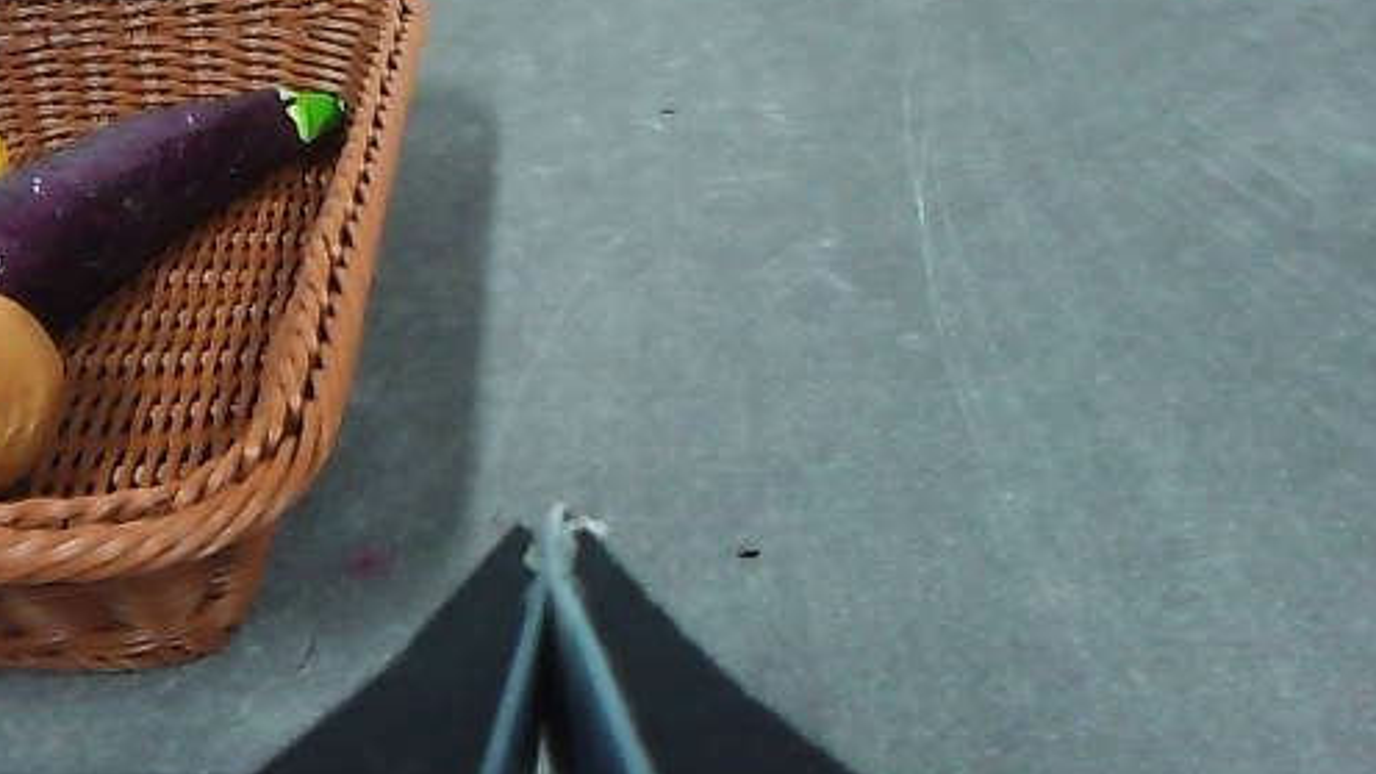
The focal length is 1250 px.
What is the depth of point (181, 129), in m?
0.38
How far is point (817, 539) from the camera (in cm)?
29.7
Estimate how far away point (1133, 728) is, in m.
0.25
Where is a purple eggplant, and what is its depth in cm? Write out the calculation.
Position in the image: (70, 223)
Opposite edges: (85, 137), (164, 244)
Apparent span = √((164 - 85)² + (244 - 137)²) = 133 px
Physical span ≈ 3.7 cm
Distance = focal length · physical span / apparent span = 1250 · 3.7 / 133 = 34.8 cm
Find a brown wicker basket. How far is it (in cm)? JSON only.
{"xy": [212, 370], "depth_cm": 33.8}
